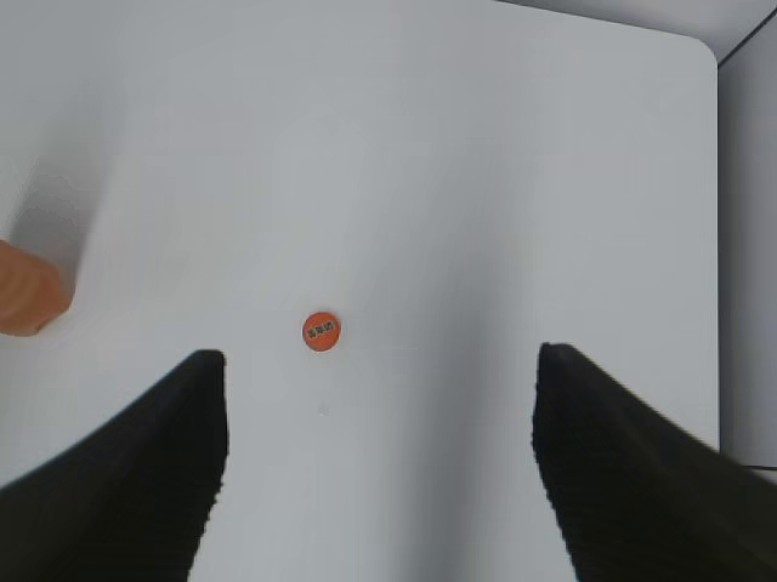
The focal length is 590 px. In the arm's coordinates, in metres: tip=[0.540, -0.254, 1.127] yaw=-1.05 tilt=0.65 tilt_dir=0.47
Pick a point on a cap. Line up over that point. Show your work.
Cap: pixel (321, 330)
Going straight down, the gripper lands at: (360, 400)
Gap right in the image ~ -0.031 m
Gap up in the image ~ 0.053 m
Image right, in the arm's axes = (cos(yaw), sin(yaw)) = (cos(-1.05), sin(-1.05)) = (0.498, -0.867)
Image up, in the arm's axes = (-sin(yaw), cos(yaw)) = (0.867, 0.498)
Move = gap right * image right + gap up * image up = -0.031 * (0.498, -0.867) + 0.053 * (0.867, 0.498) = (0.031, 0.053) m
New position = tip + move = (0.540, -0.254) + (0.031, 0.053) = (0.571, -0.201) m
Distance to move = sqrt(0.031**2 + 0.053**2) = 0.061 m
Lined up already (within 0.02 m)? 0.061 >= 0.02, so no
